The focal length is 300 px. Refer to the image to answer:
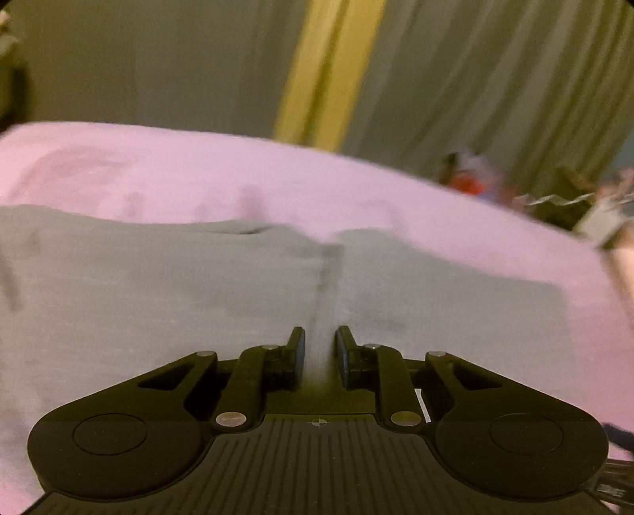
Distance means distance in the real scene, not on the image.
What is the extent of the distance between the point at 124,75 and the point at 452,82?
1.223 metres

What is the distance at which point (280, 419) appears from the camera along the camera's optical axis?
0.204ft

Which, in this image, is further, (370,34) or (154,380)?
(370,34)

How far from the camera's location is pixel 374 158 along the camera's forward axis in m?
1.107

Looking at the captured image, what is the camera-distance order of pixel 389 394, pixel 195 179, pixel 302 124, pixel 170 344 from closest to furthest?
pixel 389 394 → pixel 170 344 → pixel 195 179 → pixel 302 124

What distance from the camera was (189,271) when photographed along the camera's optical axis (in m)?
0.185

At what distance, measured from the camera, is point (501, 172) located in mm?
1125

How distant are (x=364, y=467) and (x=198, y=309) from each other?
0.493 ft

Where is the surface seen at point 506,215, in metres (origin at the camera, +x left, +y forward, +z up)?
(-0.311, 0.411, 0.082)

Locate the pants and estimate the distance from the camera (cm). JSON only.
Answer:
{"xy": [159, 300], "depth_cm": 16.9}

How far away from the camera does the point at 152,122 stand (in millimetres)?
904

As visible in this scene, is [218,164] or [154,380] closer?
[154,380]

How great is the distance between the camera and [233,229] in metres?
0.223

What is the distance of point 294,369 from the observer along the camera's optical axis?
0.095 metres

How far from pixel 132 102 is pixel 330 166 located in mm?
996

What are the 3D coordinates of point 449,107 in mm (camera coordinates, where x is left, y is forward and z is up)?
(-513, 945, 610)

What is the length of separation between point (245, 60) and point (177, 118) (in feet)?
1.106

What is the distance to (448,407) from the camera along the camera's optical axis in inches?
2.64
